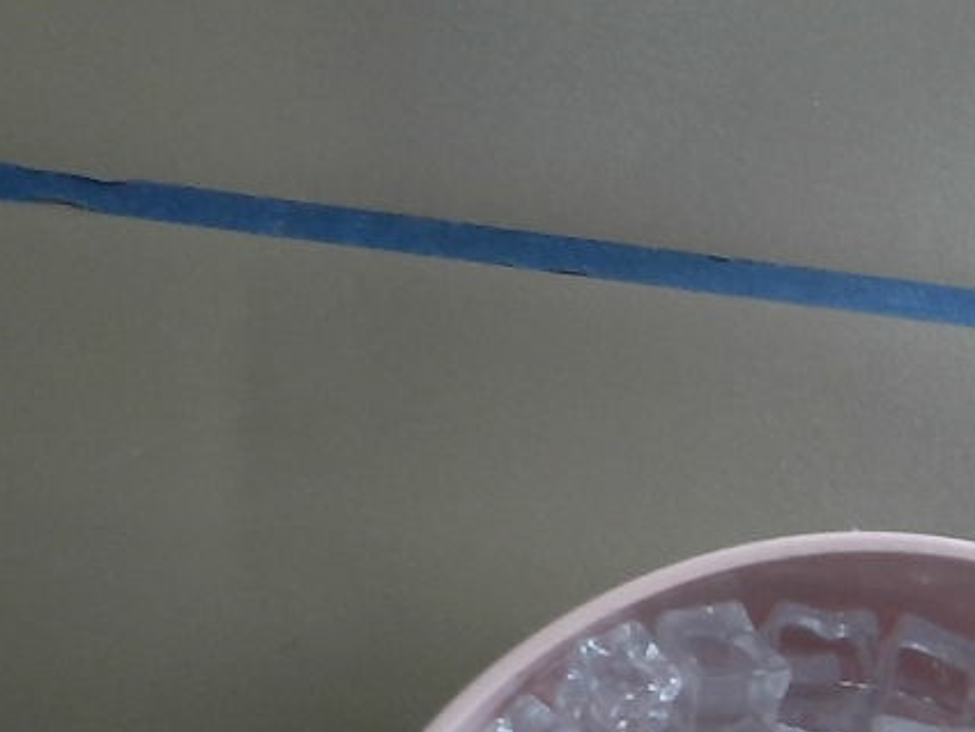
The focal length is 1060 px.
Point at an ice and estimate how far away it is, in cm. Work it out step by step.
Pixel: (939, 675)
Edges: (919, 720), (946, 632)
Apparent size = √((946 - 919)² + (720 - 632)²) = 92 px
True size ≈ 2.0 cm
Distance = focal length · true size / apparent size = 1060 · 2.0 / 92 = 23.0 cm
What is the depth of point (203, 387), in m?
0.279
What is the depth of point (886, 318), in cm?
28.5
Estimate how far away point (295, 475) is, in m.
0.279
